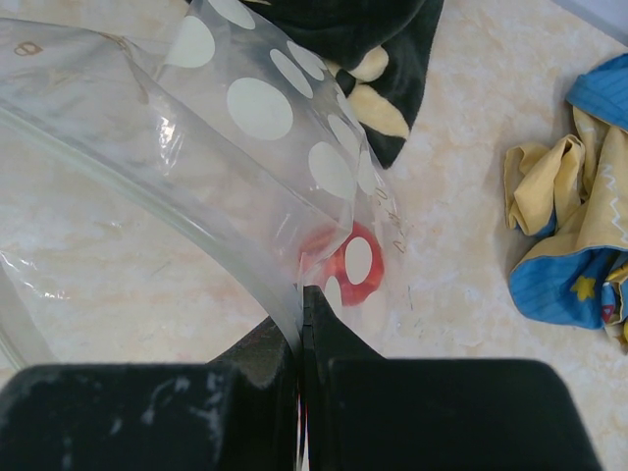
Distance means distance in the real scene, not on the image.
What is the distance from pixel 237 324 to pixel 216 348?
27 millimetres

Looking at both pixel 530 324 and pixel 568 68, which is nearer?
pixel 530 324

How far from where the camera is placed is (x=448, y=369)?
3.4cm

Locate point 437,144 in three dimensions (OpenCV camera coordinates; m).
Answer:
(0.123, -0.094, 0.383)

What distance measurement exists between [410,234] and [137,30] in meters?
0.298

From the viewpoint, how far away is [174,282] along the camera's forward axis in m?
0.315

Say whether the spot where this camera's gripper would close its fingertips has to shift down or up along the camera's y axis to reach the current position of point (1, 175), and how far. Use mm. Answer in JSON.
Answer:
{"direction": "up", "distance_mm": 68}

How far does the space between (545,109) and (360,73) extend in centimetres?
23.3

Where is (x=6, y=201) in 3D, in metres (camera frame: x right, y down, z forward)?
(-0.233, -0.028, 0.288)

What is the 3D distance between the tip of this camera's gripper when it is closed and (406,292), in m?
0.240

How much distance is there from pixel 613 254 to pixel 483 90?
0.684 ft

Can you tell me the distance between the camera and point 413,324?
368 millimetres

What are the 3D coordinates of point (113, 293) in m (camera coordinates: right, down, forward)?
(-0.159, 0.044, 0.303)

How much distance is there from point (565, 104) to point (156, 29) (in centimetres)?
43.0

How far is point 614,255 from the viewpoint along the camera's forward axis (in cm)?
37.1

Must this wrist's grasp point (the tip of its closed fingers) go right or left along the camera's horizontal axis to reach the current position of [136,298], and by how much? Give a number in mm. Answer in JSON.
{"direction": "left", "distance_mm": 139}

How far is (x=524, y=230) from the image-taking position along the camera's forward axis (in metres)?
0.385

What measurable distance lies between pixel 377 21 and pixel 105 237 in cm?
27.5

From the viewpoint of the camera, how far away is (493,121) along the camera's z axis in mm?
402

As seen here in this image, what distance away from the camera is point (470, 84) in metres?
0.397

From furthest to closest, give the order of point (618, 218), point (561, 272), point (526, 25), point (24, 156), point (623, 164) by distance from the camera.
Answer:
point (526, 25), point (561, 272), point (623, 164), point (618, 218), point (24, 156)

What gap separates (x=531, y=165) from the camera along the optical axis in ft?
1.249

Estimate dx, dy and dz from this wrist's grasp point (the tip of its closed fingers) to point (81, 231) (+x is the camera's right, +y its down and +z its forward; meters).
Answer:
(-0.179, -0.026, 0.151)

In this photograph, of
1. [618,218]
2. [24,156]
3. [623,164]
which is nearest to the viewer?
[24,156]

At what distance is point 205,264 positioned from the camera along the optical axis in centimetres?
32.2

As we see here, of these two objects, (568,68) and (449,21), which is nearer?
(449,21)
